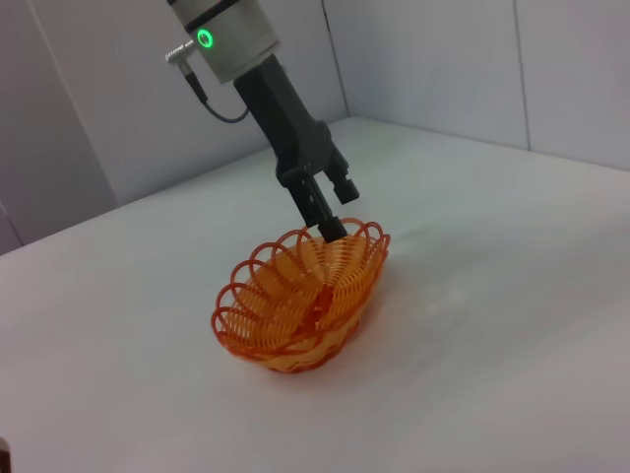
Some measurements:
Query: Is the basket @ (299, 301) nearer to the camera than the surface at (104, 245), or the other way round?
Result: The basket @ (299, 301).
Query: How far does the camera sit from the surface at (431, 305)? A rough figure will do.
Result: About 45 centimetres.
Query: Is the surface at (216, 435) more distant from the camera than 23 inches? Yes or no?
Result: No.
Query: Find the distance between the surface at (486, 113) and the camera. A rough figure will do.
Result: About 71 centimetres.
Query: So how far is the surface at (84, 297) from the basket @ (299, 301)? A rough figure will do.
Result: About 27 centimetres.
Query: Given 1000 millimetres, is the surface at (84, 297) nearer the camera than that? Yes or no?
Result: Yes.
